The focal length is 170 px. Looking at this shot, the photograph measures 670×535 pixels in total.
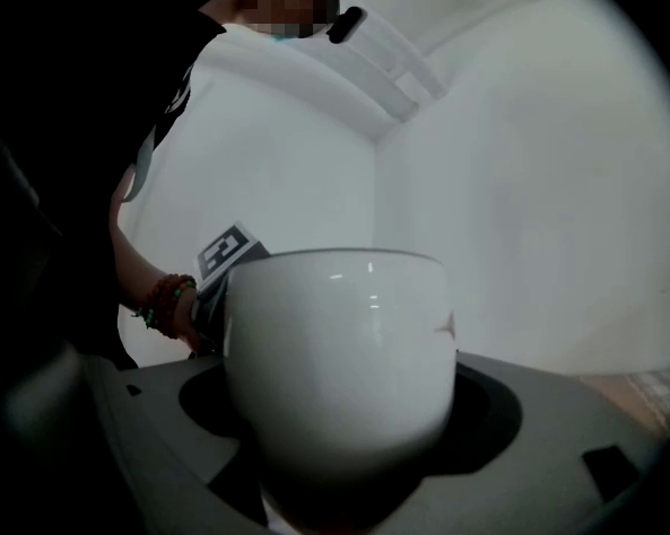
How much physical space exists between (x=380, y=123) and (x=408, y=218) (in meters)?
0.671

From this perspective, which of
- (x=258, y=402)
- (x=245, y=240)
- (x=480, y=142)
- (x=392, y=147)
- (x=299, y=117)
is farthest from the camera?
(x=392, y=147)

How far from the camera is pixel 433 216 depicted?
56.4 cm

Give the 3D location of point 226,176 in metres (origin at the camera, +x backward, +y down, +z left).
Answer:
(-0.513, -0.327, 0.395)

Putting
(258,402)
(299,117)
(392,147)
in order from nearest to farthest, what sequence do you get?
(258,402) → (299,117) → (392,147)

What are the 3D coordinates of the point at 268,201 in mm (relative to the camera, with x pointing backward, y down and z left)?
(-590, -246, 251)

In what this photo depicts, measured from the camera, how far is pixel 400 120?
0.734m

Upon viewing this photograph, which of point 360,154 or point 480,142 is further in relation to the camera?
point 360,154

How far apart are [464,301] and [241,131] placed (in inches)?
40.68

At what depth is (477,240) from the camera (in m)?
0.420

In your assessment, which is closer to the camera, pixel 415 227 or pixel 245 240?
pixel 245 240

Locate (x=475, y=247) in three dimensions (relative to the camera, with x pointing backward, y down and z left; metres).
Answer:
(-0.425, -0.059, -0.427)

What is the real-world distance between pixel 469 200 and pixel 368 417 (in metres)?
0.651

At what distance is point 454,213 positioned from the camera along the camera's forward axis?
49.1 centimetres

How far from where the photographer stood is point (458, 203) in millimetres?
482

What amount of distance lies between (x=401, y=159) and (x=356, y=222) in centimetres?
40.5

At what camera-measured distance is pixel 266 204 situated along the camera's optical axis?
1.920 ft

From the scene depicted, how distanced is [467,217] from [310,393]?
0.630m

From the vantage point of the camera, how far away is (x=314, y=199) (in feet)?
2.258

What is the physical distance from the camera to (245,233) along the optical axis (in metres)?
0.140

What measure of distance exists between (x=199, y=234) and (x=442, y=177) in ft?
2.921

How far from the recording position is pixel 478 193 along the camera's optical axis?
42.1cm
